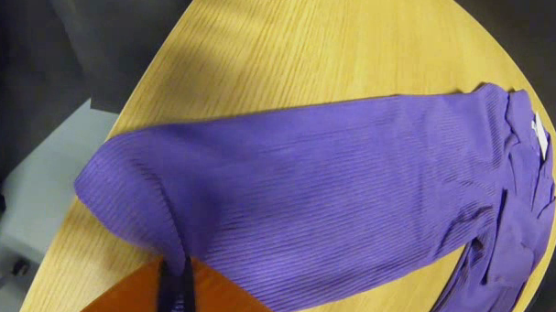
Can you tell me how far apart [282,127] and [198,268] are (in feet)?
0.31

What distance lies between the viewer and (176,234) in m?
0.12

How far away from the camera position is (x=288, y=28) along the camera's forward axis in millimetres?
194

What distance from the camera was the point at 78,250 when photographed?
0.12 metres

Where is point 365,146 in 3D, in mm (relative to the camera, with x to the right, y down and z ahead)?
(57, -6, 185)

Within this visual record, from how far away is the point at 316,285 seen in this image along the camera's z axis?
153 mm

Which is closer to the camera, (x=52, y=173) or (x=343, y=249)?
(x=343, y=249)

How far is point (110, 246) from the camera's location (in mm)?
122

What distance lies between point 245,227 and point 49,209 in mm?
906

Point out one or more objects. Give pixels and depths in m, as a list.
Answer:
- wooden table [288,46]: 0.189 m
- pale floor [31,201]: 0.682 m
- purple ribbed garment [324,183]: 0.168 m

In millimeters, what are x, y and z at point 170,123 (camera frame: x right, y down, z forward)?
(-53, -18, 138)

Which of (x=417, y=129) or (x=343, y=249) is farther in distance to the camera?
(x=417, y=129)

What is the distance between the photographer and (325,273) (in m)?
0.16

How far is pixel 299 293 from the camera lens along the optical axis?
0.485 feet

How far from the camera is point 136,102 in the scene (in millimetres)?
136

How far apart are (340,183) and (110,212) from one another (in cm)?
12.7

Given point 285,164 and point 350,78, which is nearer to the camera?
point 285,164

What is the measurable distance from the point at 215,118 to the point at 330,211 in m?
0.09
